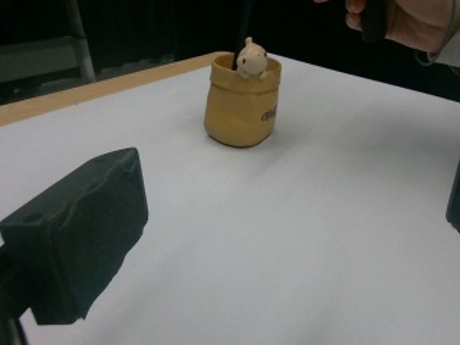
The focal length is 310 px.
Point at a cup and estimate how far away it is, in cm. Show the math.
Position in the image: (245, 101)
Edges: (207, 97), (277, 105)
Apparent size = √((277 - 207)² + (105 - 97)²) = 70 px
Physical size ≈ 7.3 cm
Depth = focal length × physical size / apparent size = 310 × 7.3 / 70 = 32.3 cm
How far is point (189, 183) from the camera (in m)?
0.27
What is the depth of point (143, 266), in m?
0.20
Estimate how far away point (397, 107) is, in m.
0.48
